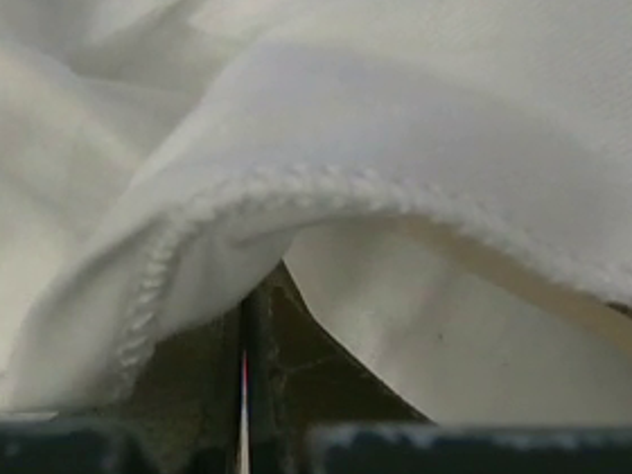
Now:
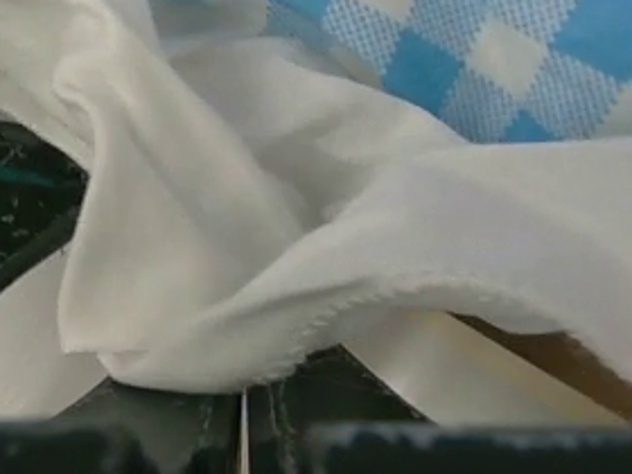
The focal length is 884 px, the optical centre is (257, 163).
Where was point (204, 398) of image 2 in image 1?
on the gripper
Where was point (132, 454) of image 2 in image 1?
on the gripper
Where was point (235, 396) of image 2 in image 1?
on the gripper
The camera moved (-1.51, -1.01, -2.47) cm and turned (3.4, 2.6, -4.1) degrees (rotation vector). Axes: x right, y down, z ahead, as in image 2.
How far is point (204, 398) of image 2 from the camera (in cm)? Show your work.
In image 1: it moves with the camera, so can't triangulate
Estimated depth ≈ 8.4 cm
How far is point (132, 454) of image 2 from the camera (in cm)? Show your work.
In image 1: it moves with the camera, so can't triangulate
Estimated depth ≈ 3.5 cm
